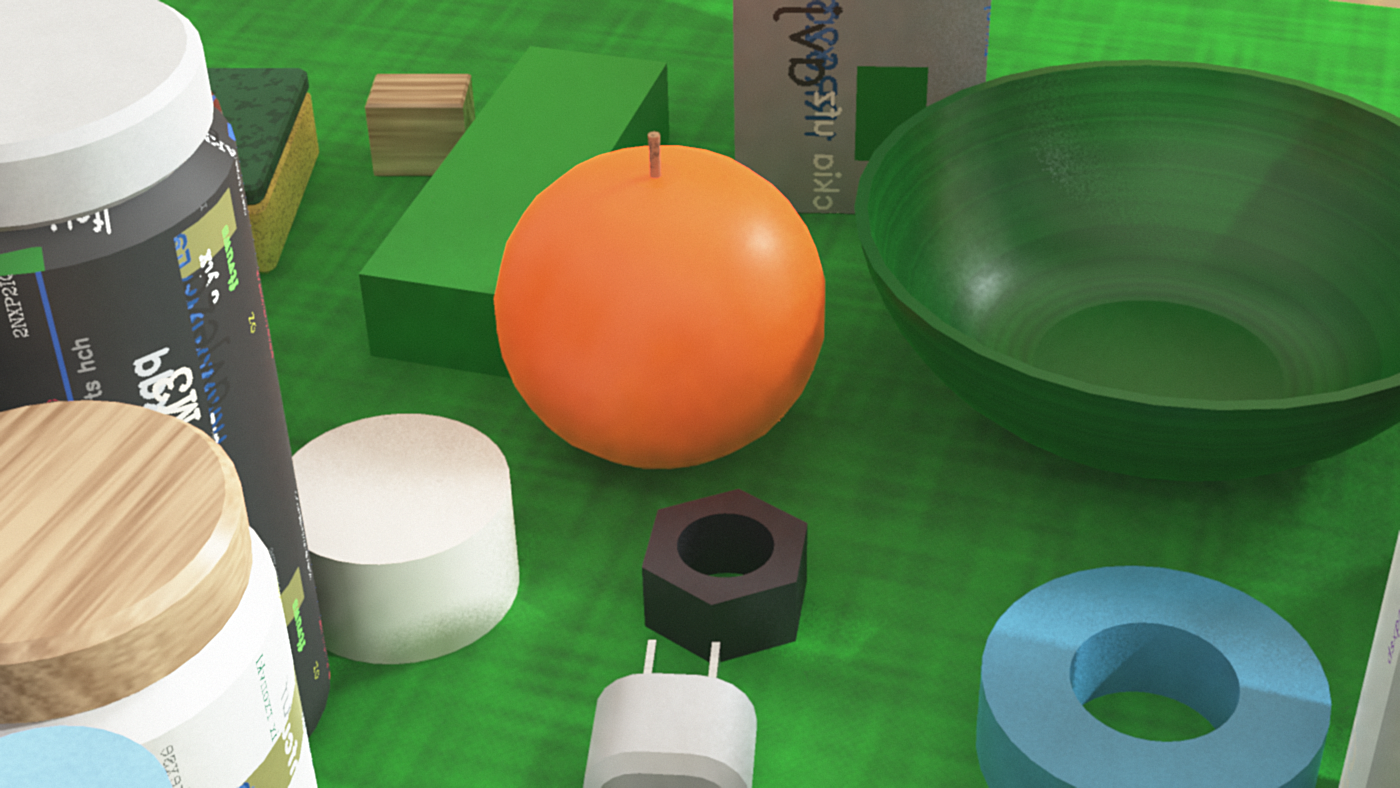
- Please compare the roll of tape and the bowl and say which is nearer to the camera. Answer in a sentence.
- The roll of tape is in front.
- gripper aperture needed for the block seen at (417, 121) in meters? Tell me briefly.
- Best guess: 0.029m.
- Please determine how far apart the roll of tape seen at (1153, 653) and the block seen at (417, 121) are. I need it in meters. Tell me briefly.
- Around 0.266m.
